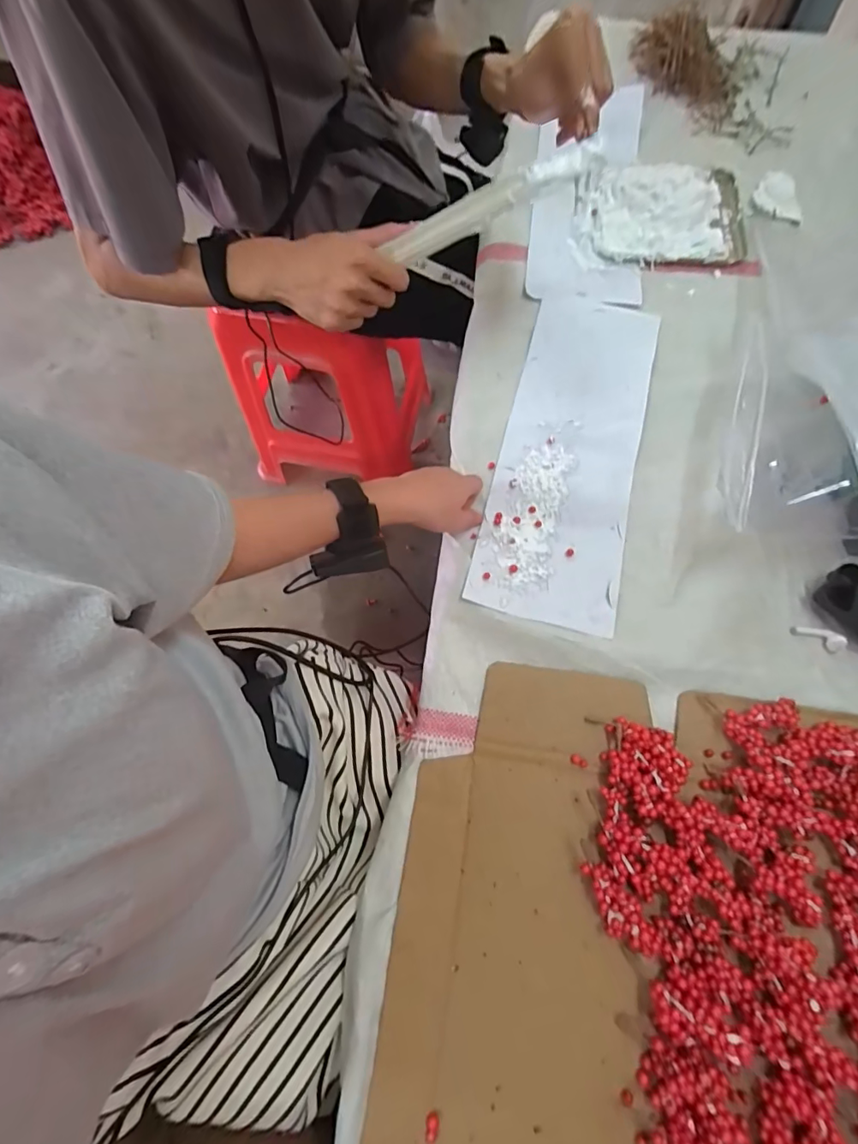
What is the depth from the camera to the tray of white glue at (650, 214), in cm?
62.8
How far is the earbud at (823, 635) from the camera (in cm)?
44.2
